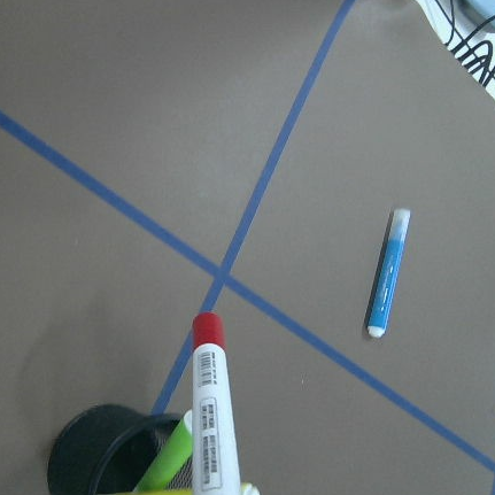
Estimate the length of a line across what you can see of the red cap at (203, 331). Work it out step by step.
Physical size ≈ 1.4 cm
Endpoints: (193, 331), (223, 331)
Size in pixels = 223 - 193 = 30 px
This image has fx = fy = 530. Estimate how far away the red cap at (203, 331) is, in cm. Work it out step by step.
Depth = focal length · physical size / size in pixels = 530 · 1.4 / 30 = 24.7 cm
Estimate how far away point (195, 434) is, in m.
0.188
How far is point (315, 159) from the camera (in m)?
0.512
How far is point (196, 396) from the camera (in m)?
0.205
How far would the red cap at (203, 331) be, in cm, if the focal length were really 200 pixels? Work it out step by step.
Depth = focal length · physical size / size in pixels = 200 · 1.4 / 30 = 9.3 cm
